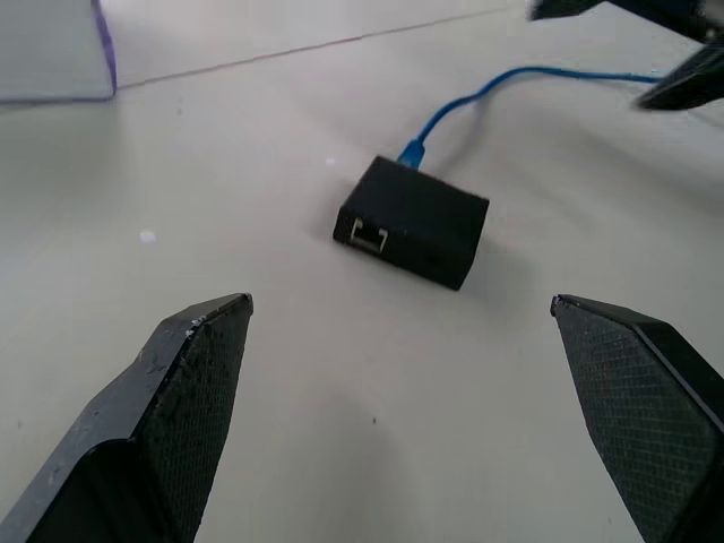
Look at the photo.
The box — how wide is it in reality? (Unit: inches) It's about 2.1 inches across.
